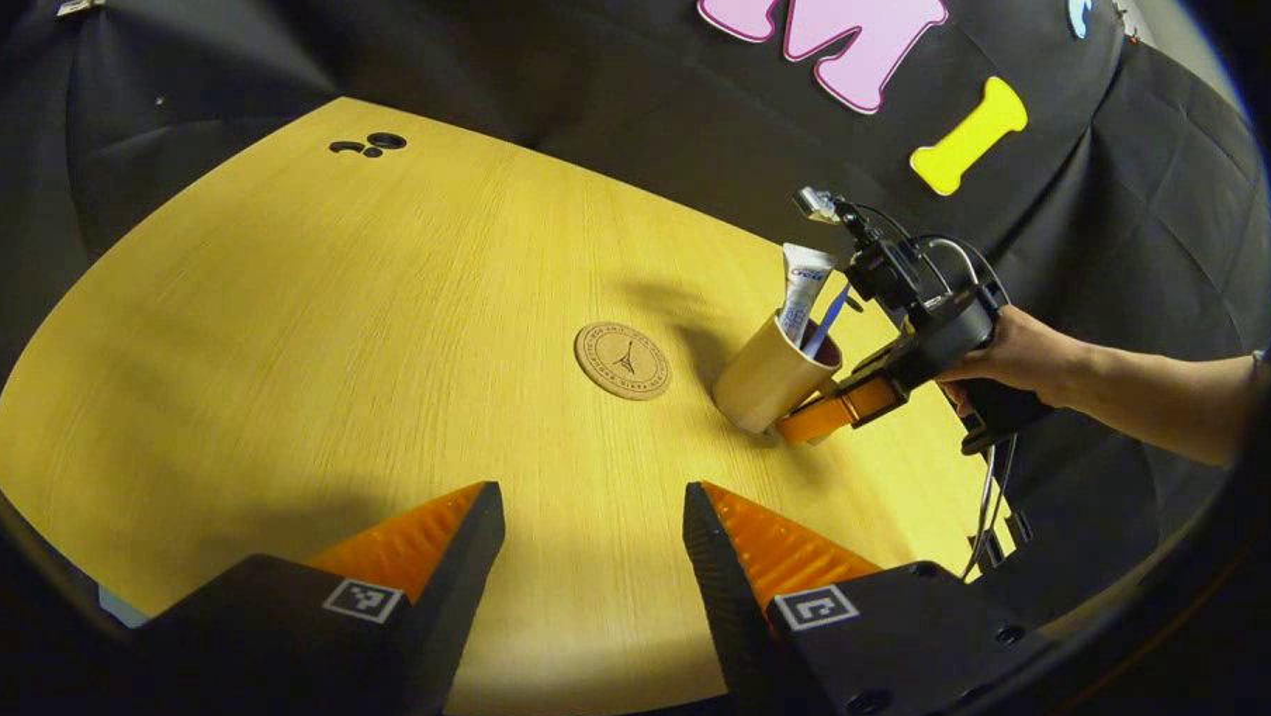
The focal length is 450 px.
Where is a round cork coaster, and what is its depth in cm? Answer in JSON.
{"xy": [624, 359], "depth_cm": 37.7}
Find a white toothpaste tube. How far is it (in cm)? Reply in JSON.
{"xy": [803, 286], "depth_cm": 34.8}
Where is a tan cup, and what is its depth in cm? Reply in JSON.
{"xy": [764, 381], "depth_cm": 34.8}
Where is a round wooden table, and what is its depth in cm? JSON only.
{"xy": [308, 365], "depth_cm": 23.9}
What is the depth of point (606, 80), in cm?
55.9
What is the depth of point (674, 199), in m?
0.728
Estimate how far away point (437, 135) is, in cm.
57.5
